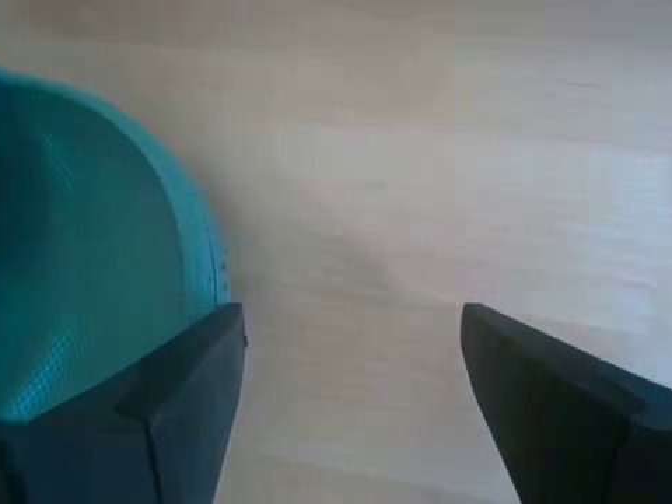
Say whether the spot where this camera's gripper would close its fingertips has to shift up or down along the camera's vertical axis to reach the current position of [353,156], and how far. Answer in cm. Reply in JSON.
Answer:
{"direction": "up", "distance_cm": 4.5}

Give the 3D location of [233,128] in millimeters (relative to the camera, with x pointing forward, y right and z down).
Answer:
(135, -31, -37)

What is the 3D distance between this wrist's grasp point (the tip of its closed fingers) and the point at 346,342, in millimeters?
17

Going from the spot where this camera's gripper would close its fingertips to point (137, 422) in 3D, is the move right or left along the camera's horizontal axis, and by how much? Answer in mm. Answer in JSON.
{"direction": "left", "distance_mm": 30}

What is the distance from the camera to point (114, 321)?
4.96 inches

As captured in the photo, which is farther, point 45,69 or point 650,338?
point 45,69

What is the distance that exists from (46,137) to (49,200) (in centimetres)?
1.8

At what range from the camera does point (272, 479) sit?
0.405 feet

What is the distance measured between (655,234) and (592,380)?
0.07m

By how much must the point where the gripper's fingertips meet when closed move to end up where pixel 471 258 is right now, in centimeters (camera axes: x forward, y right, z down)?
(1.5, 3.0, -1.6)

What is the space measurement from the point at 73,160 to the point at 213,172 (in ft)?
0.12

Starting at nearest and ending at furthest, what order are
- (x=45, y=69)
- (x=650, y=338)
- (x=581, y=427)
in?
1. (x=581, y=427)
2. (x=650, y=338)
3. (x=45, y=69)

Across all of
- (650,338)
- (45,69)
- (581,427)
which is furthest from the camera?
(45,69)

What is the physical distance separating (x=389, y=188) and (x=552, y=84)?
0.05m

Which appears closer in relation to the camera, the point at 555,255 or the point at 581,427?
the point at 581,427

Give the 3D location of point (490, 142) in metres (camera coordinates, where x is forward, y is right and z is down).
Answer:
(0.128, 0.043, -0.030)

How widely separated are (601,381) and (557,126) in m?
0.08

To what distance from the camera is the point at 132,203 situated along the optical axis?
124mm

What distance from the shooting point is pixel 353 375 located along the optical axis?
12.4 cm

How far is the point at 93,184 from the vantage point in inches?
4.91

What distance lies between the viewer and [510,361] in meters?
0.09

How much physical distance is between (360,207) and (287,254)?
0.080 feet

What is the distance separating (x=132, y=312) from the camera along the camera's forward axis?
12.5 cm

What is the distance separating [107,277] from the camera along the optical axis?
0.418 feet

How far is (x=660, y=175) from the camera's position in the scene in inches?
4.84

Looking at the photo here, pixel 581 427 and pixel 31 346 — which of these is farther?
pixel 31 346

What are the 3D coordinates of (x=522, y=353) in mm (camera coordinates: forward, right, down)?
(82, 33, 18)
